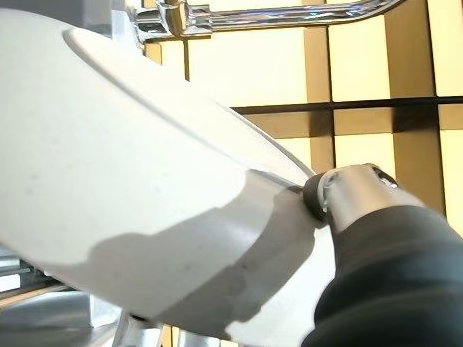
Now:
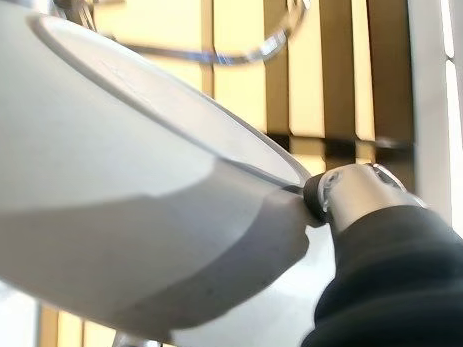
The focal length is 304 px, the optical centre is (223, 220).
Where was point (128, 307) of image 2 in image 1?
moved
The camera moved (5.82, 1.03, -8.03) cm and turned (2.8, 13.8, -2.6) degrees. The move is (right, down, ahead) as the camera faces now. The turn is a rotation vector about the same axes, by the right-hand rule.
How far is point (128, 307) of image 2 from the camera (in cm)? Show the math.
Match in image 1: it moved, so can't triangulate
Estimated depth ≈ 7.6 cm
